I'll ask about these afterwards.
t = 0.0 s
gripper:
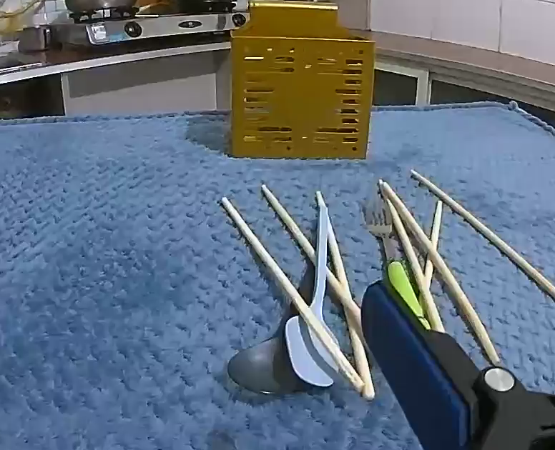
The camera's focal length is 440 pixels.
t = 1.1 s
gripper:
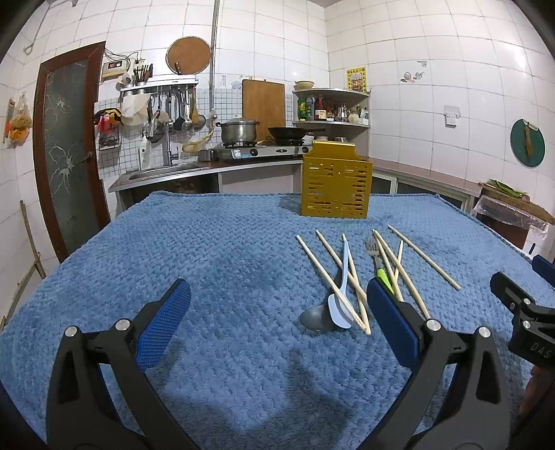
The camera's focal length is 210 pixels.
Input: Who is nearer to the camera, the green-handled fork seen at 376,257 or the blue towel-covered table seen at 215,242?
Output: The green-handled fork.
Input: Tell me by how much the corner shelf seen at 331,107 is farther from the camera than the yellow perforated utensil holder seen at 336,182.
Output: 139.9 cm.
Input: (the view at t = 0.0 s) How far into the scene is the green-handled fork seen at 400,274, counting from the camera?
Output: 28.0 cm.
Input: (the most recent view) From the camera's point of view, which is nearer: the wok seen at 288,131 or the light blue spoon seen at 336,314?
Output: The light blue spoon.
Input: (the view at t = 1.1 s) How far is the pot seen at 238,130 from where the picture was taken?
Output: 128.2 cm.
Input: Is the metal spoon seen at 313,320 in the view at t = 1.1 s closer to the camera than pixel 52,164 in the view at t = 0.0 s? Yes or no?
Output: Yes.
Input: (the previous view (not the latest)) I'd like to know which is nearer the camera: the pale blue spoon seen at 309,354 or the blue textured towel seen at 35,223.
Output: The pale blue spoon.
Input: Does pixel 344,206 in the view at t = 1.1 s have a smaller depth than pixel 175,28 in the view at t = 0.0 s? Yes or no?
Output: Yes.
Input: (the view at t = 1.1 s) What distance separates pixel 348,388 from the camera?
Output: 12.4 cm.
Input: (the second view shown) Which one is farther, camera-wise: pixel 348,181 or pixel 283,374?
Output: Pixel 348,181.
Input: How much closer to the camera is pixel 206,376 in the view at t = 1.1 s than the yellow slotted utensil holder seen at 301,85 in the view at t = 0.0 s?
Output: 29.6 cm.
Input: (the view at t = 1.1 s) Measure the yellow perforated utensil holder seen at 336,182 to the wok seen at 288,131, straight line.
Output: 121.3 cm.
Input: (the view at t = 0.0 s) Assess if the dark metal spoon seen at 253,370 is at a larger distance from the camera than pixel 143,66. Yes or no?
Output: No.
